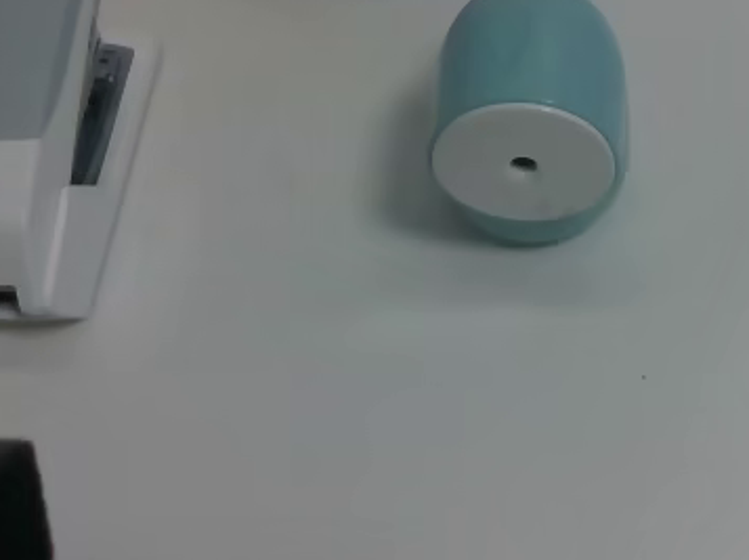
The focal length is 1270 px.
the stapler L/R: Left
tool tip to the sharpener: 27.5 centimeters
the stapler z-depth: 39.1 centimeters
